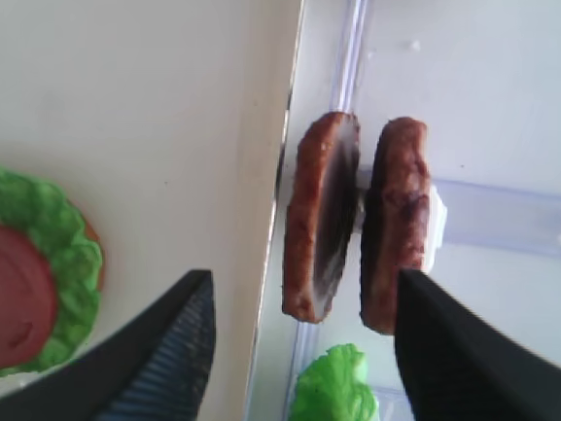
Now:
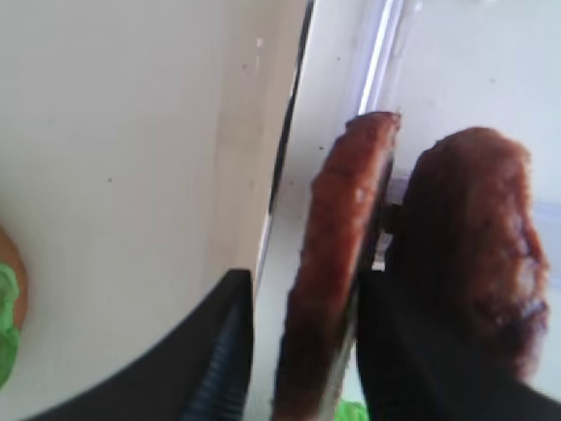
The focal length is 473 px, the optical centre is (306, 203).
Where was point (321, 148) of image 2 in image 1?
hidden
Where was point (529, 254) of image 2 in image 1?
[418, 171]
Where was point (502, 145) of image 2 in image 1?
[409, 121]
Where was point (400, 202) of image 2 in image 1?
[369, 187]
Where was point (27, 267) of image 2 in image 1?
[105, 251]
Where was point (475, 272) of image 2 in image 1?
[387, 182]
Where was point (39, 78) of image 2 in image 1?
[121, 114]
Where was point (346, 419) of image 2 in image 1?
[341, 356]
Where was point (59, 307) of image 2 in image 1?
[126, 282]
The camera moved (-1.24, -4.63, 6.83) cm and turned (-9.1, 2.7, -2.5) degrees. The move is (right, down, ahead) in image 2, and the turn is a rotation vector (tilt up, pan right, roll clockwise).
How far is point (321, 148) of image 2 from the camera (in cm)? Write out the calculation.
Same point in image 1: hidden, so can't triangulate
Estimated depth: about 17.6 cm
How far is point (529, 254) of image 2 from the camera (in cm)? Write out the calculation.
Same point in image 1: (418, 171)
Lens distortion: small
With the camera's turn undone = (418, 171) rotated by (9.1, -2.7, 2.5) degrees = (400, 99)
Shift in y = 99 - 254 = -155 px
Pixels from centre = 99 - 203 = -104 px
Depth = (focal length * move down - pixels from centre * move ahead) / shift = (473 * (-4.63) - (-104) * 6.83) / (-155) = (-2189.99 - (-710.32)) / (-155) = -1479.67 / (-155) = 9.5 cm
